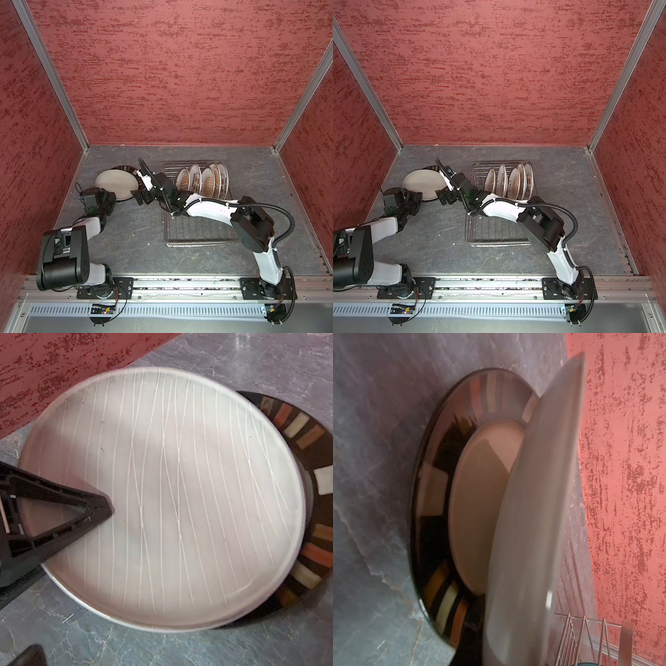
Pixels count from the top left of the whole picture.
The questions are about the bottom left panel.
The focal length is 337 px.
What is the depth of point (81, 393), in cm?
25.9
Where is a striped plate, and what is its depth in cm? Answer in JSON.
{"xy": [329, 488], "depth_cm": 27.6}
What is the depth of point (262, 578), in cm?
22.1
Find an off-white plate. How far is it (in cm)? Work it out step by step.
Position in the image: (174, 505)
Edges: (136, 368), (200, 630)
Apparent span = sqrt((200 - 136)^2 + (630 - 368)^2) = 270 px
Physical span ≈ 19.0 cm
Distance = focal length * physical span / apparent span = 337 * 19.0 / 270 = 23.7 cm
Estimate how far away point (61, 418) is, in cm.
25.1
